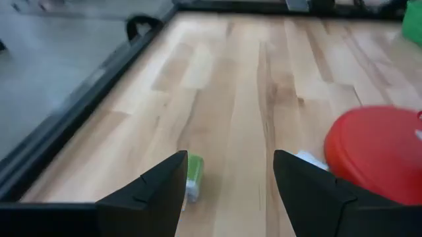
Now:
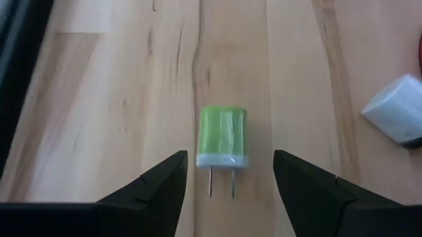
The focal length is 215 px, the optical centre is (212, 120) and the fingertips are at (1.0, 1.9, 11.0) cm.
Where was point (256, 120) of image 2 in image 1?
[213, 173]
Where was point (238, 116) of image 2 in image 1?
[196, 162]
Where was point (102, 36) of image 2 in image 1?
[129, 115]
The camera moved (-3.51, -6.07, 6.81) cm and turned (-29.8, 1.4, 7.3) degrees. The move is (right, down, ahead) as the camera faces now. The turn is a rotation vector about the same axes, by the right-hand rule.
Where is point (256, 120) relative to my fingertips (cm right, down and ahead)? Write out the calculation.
Same point in image 1: (213, 173)
Lens distortion: small
Corrected for the turn = (213, 173) rotated by (29.8, -1.4, -7.3) degrees = (207, 59)
Shift in y = 59 - 120 = -61 px
Pixels from centre = 59 - 120 = -61 px
Depth = (focal length * move down - pixels from centre * move ahead) / shift = (215 * (-6.07) - (-61) * 6.81) / (-61) = (-1305.05 - (-415.41)) / (-61) = -889.64 / (-61) = 14.6 cm
Right of the camera = (x - centre x) * depth / focal length = (256 - 212) * 14.6 / 215 = 3.0 cm
Down from the camera = (y - centre y) * depth / focal length = (120 - 120) * 14.6 / 215 = 0.0 cm
Offset = (right, down, depth) - fingertips = (3.0, 0.0, 14.6) - (1.0, 1.9, 11.0) = (2.0, -1.9, 3.6) cm
Is that point where the fingertips would close? no
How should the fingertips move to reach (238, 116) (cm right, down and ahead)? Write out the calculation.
Same point in image 1: (196, 162)
Lens distortion: small
Corrected for the turn = (196, 162) rotated by (29.8, -1.4, -7.3) degrees = (188, 50)
Shift in y = 50 - 116 = -66 px
Pixels from centre = 50 - 120 = -70 px
Depth = (focal length * move down - pixels from centre * move ahead) / shift = (215 * (-6.07) - (-70) * 6.81) / (-66) = (-1305.05 - (-476.7)) / (-66) = -828.35 / (-66) = 12.6 cm
Right of the camera = (x - centre x) * depth / focal length = (238 - 212) * 12.6 / 215 = 1.5 cm
Down from the camera = (y - centre y) * depth / focal length = (116 - 120) * 12.6 / 215 = -0.2 cm
Offset = (right, down, depth) - fingertips = (1.5, -0.2, 12.6) - (1.0, 1.9, 11.0) = (0.5, -2.1, 1.6) cm
Is that point where the fingertips would close? no
